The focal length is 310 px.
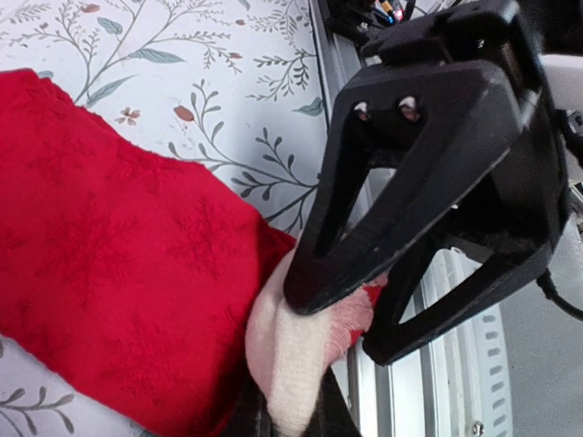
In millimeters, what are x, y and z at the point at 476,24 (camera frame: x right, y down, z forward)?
(48, -50, 61)

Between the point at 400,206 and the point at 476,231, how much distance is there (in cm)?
6.0

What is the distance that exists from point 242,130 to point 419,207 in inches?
3.85

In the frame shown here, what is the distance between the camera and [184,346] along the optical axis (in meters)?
0.084

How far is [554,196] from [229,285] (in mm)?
115

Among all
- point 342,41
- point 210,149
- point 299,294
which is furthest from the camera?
point 342,41

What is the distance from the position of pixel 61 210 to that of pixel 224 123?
0.083 meters

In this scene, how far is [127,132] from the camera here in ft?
0.376

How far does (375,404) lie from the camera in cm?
11.2

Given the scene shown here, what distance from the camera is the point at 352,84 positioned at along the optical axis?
100mm

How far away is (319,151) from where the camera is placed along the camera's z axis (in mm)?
159

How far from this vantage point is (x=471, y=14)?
0.200ft

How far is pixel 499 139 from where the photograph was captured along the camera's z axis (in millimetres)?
62

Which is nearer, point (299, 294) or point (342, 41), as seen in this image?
point (299, 294)

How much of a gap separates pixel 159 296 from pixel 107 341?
0.070 ft

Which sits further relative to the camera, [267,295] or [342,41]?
[342,41]

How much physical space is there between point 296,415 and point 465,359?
0.126 metres

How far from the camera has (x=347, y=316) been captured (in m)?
0.086

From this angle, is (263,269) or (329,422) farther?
(263,269)

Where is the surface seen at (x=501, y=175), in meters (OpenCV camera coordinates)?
(0.067, -0.013, 0.084)

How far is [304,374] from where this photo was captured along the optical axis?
0.231ft

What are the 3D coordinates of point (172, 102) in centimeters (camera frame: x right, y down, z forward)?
(-5.5, -5.4, 13.1)

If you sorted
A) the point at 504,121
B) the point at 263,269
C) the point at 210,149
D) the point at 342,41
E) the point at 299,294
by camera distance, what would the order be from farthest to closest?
1. the point at 342,41
2. the point at 210,149
3. the point at 263,269
4. the point at 299,294
5. the point at 504,121
